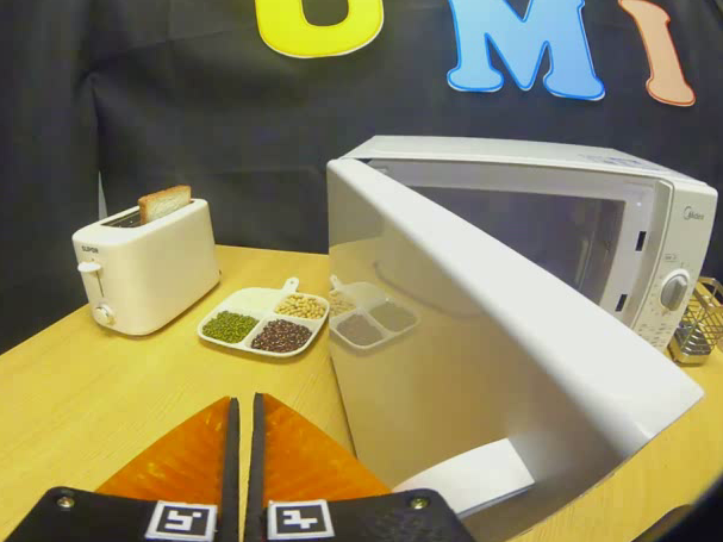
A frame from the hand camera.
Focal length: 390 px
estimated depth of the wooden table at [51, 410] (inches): 11.5
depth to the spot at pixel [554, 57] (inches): 23.3
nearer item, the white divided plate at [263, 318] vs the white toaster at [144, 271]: white toaster
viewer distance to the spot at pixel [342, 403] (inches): 14.4
